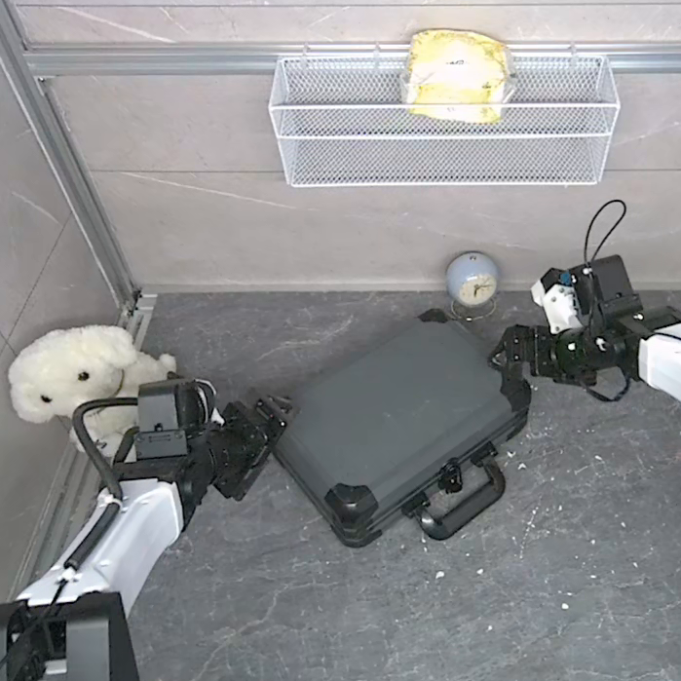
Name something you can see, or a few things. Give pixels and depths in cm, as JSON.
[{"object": "yellow packet in basket", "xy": [455, 76], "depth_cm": 87.7}, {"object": "white wire mesh basket", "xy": [327, 126], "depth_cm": 90.6}]
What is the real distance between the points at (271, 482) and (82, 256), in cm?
50.4
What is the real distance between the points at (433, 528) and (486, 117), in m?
0.536
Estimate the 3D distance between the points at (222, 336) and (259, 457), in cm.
42.1
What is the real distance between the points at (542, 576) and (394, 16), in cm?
74.0
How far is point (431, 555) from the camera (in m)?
0.930
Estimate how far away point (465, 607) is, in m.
0.887
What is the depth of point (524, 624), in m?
0.873
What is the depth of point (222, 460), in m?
0.768
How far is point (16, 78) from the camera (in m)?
0.934
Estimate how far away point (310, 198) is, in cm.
112.5
